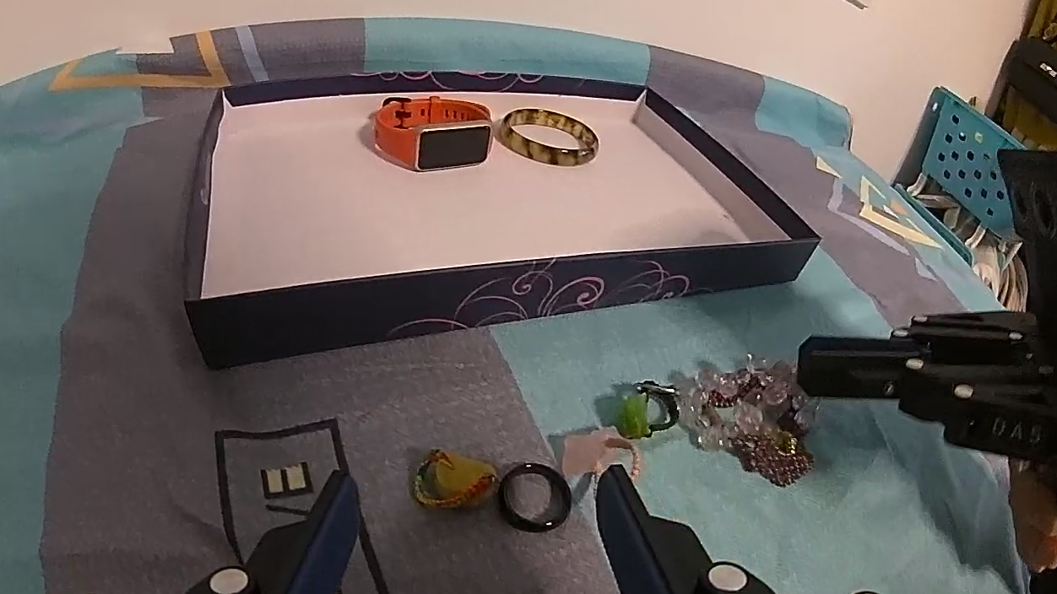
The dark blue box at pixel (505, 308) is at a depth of 19 centimetres.
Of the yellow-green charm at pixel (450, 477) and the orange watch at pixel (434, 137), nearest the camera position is the yellow-green charm.
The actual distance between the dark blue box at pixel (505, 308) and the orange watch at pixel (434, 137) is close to 11 centimetres.
